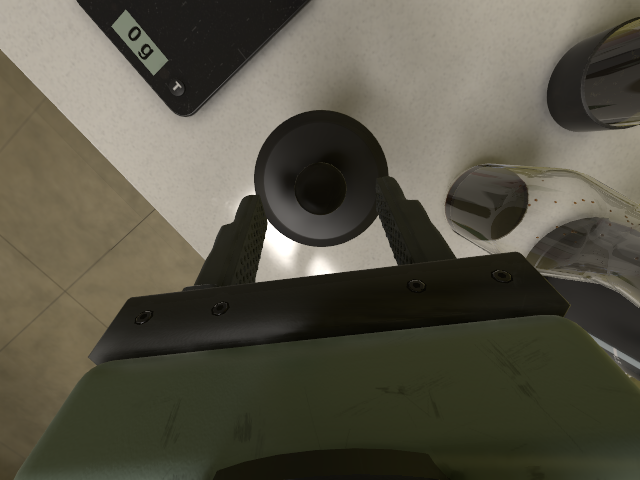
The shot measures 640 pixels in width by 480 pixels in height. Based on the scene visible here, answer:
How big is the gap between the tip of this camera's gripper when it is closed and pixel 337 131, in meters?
0.06

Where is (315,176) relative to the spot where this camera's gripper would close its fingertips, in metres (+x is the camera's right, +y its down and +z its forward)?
(-0.002, -0.015, 0.003)

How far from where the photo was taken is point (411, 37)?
1.039ft

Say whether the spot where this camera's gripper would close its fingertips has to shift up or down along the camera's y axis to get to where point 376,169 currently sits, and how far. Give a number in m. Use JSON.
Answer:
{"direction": "up", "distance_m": 0.027}

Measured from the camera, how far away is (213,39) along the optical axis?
1.001 feet

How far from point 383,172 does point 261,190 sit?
8.8 cm

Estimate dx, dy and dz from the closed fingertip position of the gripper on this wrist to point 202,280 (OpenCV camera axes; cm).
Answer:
(-4.2, 3.7, -5.9)

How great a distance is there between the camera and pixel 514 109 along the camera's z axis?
33.7 cm

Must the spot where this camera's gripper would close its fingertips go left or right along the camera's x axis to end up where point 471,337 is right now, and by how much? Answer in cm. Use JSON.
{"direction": "right", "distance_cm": 3.1}

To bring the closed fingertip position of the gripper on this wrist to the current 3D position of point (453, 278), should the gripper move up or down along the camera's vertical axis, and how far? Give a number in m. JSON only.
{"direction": "down", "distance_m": 0.032}

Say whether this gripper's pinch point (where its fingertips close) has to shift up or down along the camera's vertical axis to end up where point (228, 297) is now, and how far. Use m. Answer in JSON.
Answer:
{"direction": "down", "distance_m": 0.038}

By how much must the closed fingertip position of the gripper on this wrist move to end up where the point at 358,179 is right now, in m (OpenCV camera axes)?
(0.027, -0.020, 0.037)

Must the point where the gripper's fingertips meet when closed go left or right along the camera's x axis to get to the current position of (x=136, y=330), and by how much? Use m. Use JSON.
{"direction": "left", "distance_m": 0.046}

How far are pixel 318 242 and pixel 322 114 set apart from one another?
0.295ft

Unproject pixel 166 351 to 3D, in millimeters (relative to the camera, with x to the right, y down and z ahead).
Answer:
(-36, 26, 66)

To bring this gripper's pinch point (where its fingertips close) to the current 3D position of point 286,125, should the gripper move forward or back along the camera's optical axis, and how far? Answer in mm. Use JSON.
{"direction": "forward", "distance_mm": 30}

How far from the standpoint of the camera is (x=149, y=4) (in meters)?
0.30

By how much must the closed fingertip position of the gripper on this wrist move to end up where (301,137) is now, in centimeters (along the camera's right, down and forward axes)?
(-1.2, -4.7, 3.0)

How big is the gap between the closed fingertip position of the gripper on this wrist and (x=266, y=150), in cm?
6.4

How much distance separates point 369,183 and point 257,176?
0.08 metres
